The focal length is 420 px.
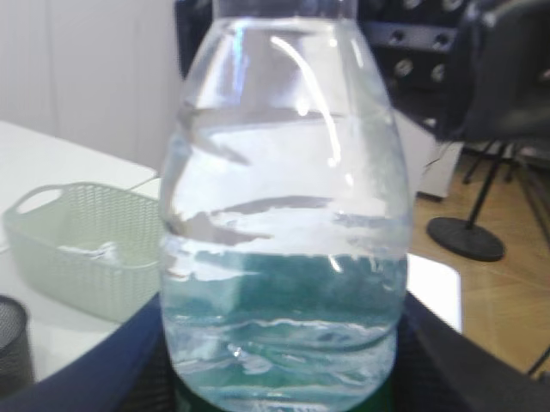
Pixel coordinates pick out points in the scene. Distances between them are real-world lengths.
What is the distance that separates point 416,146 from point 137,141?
1106 mm

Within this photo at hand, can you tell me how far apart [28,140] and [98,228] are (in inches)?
17.81

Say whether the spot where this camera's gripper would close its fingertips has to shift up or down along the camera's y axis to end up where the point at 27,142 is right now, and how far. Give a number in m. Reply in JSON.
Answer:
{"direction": "up", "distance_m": 0.140}

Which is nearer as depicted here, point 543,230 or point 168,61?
point 168,61

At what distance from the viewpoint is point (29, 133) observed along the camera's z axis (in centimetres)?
96.5

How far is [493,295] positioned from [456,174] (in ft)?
5.158

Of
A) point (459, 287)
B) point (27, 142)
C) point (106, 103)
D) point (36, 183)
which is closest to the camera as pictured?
point (459, 287)

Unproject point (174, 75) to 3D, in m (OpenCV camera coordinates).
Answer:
(-0.427, -0.493, 1.788)

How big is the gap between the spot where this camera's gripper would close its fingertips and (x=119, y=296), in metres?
0.388

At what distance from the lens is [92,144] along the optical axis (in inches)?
58.05

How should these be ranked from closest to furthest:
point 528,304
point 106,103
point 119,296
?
point 119,296 < point 106,103 < point 528,304

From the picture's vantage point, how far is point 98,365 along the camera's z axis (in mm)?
75

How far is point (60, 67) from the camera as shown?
125.2 cm

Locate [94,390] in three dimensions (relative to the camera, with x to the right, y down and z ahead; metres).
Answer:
(-0.028, 0.031, 0.067)

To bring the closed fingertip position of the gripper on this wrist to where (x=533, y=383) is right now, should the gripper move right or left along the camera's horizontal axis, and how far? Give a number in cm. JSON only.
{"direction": "right", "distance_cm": 3.9}

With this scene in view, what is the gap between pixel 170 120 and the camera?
1.871 m

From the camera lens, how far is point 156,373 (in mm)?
85

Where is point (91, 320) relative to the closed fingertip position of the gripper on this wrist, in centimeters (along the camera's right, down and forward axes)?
(-21.3, 11.6, 36.9)

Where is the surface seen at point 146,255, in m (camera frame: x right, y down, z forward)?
(-0.185, 0.091, 0.610)

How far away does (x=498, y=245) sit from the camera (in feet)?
7.704

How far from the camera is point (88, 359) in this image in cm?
7.7

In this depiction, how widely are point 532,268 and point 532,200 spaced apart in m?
1.093

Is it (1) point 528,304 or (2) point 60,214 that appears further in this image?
(1) point 528,304

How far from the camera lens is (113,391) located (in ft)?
0.217

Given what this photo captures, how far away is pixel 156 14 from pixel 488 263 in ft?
6.397

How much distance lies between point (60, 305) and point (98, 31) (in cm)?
109.5

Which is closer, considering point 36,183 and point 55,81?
point 36,183
